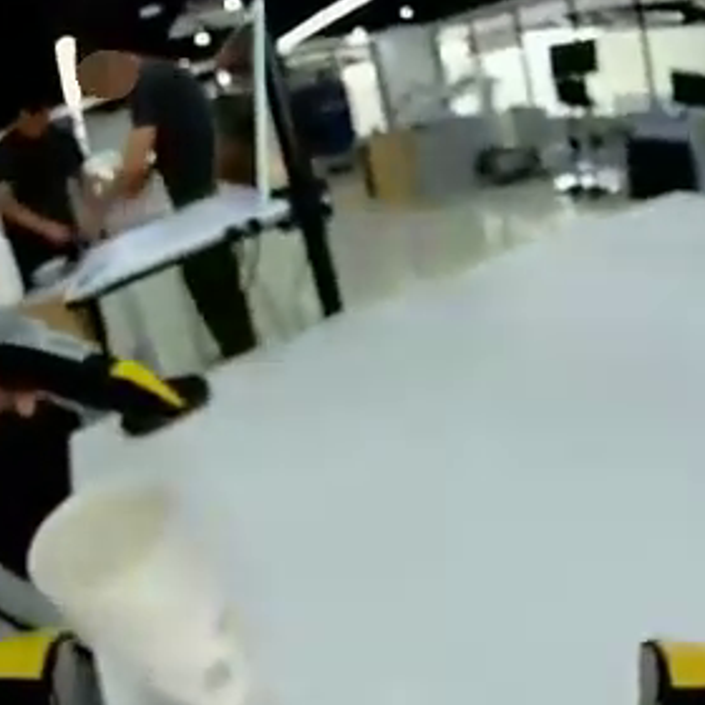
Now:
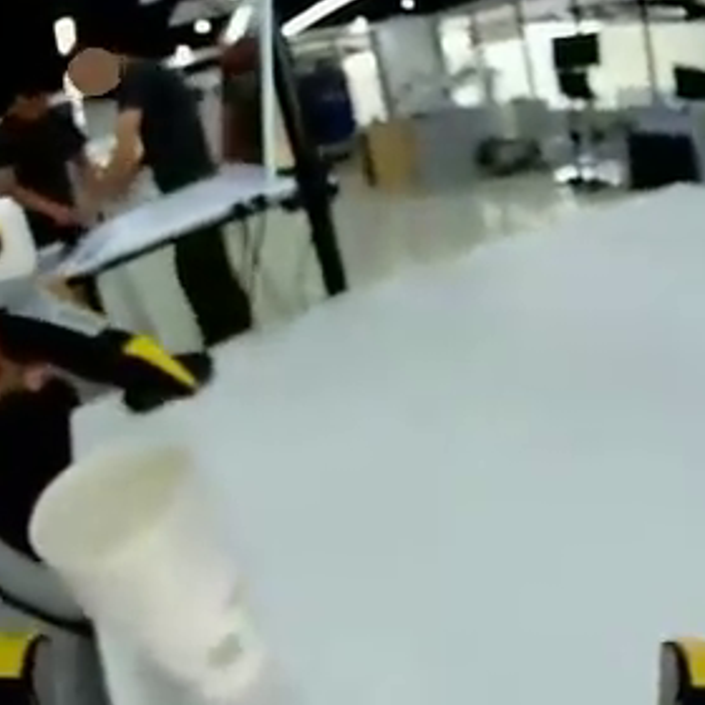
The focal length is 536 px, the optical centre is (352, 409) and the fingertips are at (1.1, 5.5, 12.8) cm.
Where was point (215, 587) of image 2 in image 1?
[206, 614]
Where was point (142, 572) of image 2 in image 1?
[134, 603]
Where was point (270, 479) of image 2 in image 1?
[265, 502]
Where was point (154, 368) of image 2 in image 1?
[147, 393]
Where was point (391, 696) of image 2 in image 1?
out of view
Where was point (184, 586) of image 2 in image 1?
[177, 613]
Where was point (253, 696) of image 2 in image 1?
out of view
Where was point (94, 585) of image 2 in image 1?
[89, 616]
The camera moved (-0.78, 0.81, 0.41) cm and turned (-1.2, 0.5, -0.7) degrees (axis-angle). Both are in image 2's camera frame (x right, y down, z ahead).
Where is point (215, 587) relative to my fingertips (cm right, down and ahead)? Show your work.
In image 1: (206, 614)
Lens distortion: too large to triangulate
Estimated depth ≈ 19.2 cm
Right of the camera ≈ -5.2 cm
Down from the camera ≈ 6.8 cm
From the fingertips = (right, down, depth) - fingertips = (-5.2, 6.8, 19.2) - (1.1, 5.5, 12.8) = (-6.3, 1.3, 6.4) cm
Between the fingers? no
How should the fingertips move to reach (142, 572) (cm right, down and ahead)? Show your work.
In image 1: (134, 603)
Lens distortion: too large to triangulate
Estimated depth ≈ 16.9 cm
Right of the camera ≈ -7.3 cm
Down from the camera ≈ 5.6 cm
From the fingertips = (right, down, depth) - fingertips = (-7.3, 5.6, 16.9) - (1.1, 5.5, 12.8) = (-8.4, 0.1, 4.1) cm
Between the fingers? no
